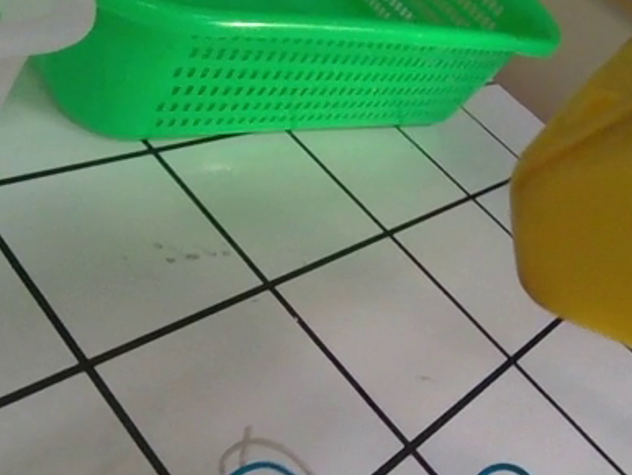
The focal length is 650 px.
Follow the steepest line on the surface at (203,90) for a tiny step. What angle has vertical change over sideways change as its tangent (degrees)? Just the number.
77
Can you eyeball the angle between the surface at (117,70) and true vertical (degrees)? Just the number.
15
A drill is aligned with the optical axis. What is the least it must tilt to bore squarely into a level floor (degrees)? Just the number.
52
